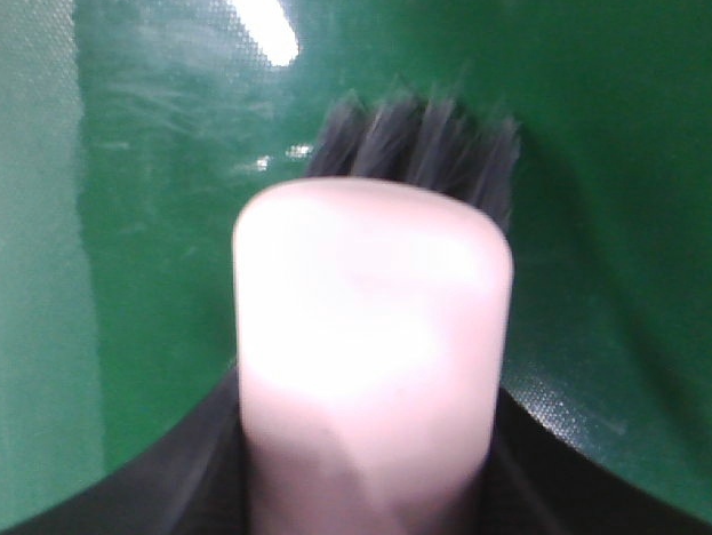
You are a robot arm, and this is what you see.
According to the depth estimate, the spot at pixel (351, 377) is 8.3 centimetres from the camera.
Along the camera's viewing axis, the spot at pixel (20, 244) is 14.5 centimetres out.
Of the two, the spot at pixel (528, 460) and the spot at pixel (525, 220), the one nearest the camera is the spot at pixel (528, 460).
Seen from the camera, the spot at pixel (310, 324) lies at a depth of 8.2 centimetres.
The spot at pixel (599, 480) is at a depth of 7.6 centimetres.
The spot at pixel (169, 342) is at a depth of 15.2 centimetres.
